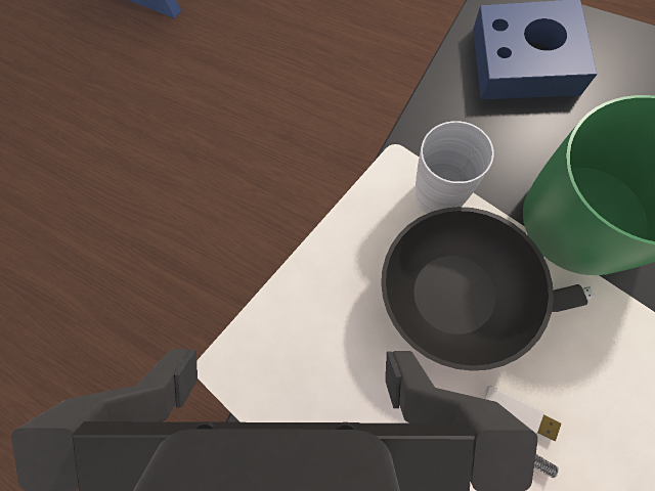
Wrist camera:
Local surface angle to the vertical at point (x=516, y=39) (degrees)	90°
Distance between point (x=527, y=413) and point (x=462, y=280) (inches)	4 inches
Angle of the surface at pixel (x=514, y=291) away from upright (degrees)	44°
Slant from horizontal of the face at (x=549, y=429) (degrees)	1°
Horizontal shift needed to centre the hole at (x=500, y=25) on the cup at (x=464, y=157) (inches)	6 inches
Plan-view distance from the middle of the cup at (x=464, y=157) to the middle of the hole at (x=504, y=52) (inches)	5 inches
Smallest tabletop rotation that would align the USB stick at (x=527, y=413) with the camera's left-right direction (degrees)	27°
